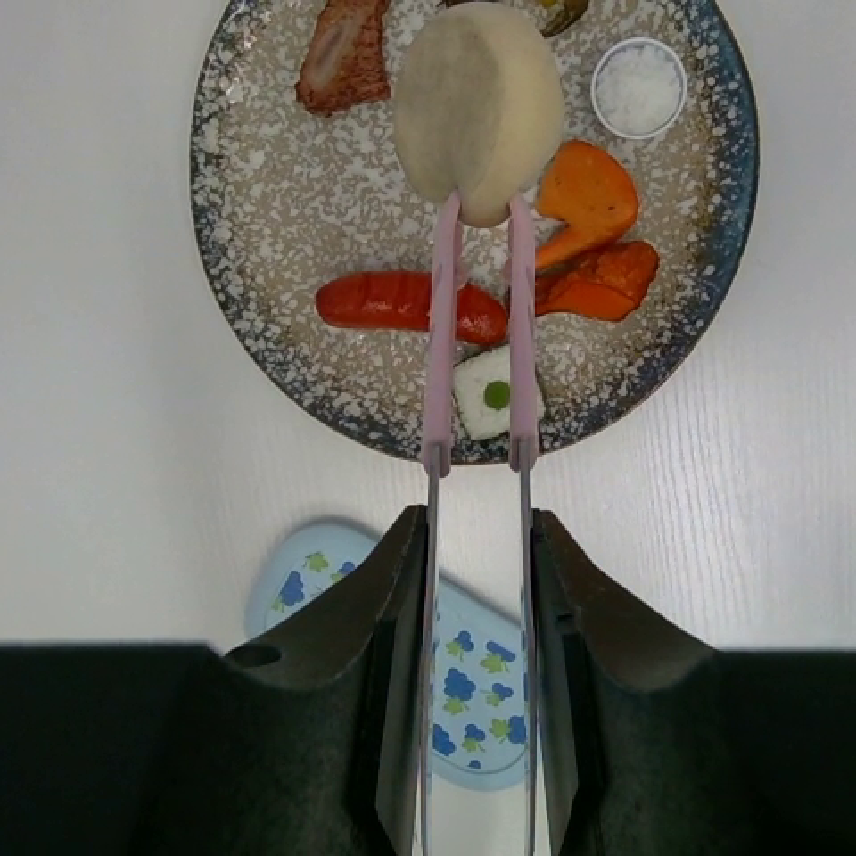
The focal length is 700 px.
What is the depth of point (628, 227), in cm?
31.6
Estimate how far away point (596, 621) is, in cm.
8.5
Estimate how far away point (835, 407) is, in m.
0.348
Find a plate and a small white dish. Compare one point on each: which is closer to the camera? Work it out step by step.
Plate: at (304, 204), depth ≈ 34.9 cm
Small white dish: at (644, 45), depth ≈ 30.2 cm
Comparison: 30.2 < 34.9
Answer: small white dish
